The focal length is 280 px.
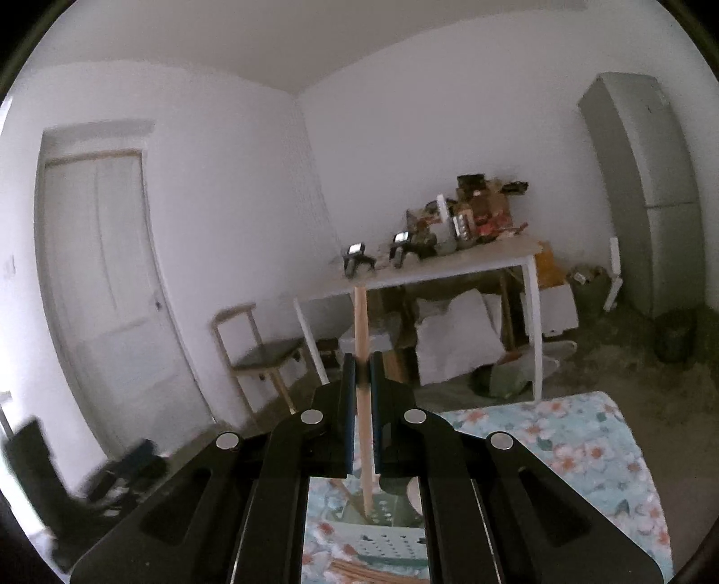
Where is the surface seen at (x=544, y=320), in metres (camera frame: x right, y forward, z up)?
(1.112, 1.477, -0.153)

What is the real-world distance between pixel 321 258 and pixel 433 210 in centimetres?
108.1

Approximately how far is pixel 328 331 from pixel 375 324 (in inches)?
34.85

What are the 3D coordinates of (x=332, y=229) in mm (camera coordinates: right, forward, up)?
(-339, 2623, 651)

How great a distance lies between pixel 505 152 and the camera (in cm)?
171.0

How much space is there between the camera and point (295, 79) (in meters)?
2.120

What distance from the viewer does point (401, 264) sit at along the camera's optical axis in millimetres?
1224

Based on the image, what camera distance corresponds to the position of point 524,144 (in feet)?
5.312

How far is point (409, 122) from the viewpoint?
1.994 metres

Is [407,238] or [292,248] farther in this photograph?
[292,248]

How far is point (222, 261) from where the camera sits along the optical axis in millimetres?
1691

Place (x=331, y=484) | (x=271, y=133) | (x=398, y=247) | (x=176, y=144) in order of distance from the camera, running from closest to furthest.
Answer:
1. (x=331, y=484)
2. (x=398, y=247)
3. (x=176, y=144)
4. (x=271, y=133)

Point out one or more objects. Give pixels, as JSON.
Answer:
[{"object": "thin wooden chopstick", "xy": [361, 341]}]

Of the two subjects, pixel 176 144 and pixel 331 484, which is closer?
pixel 331 484

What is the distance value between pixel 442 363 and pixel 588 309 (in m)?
1.142

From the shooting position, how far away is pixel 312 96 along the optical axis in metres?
2.342

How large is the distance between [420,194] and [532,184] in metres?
0.918

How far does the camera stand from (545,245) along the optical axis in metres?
1.680
